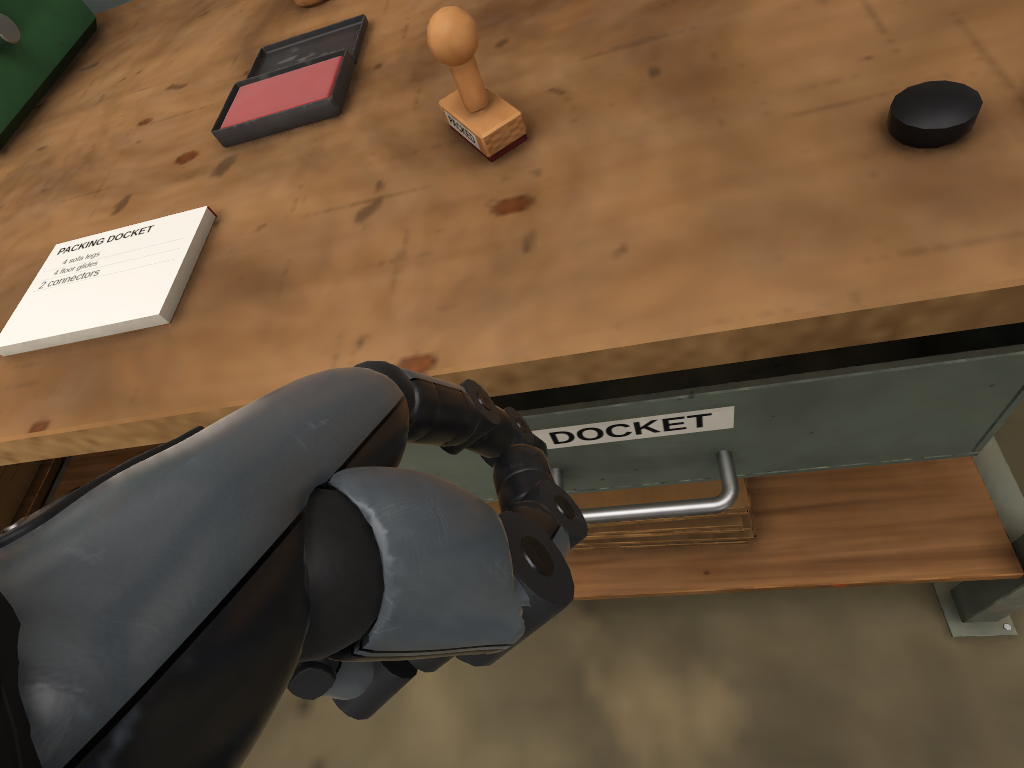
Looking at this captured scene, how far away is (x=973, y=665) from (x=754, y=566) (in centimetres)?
37.7

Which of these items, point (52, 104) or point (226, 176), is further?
point (52, 104)

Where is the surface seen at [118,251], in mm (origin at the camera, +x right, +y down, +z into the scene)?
(-281, -95, 418)

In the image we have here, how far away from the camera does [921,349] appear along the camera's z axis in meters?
0.415

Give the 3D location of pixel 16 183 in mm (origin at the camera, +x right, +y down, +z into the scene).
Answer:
(-478, -193, 565)

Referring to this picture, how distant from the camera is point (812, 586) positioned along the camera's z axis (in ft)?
2.347

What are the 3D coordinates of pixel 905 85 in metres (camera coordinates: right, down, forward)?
(0.202, -0.153, 0.301)

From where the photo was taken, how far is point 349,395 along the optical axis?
0.110m

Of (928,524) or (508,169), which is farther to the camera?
(928,524)

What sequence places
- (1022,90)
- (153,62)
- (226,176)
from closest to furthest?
1. (1022,90)
2. (226,176)
3. (153,62)

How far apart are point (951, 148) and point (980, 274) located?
0.077 m

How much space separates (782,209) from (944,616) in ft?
2.836

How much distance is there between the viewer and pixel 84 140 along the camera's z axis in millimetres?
575

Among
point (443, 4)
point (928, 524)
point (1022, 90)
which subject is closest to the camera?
point (1022, 90)

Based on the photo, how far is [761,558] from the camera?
743mm

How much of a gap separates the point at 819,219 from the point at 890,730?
0.850 m

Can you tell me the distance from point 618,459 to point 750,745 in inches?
27.58

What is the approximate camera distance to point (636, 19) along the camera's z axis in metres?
0.407

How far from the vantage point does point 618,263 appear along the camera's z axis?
0.291m

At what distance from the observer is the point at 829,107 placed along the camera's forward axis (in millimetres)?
308

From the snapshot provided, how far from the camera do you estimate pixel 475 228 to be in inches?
13.25

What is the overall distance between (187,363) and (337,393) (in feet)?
0.934

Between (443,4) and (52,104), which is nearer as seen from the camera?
(443,4)
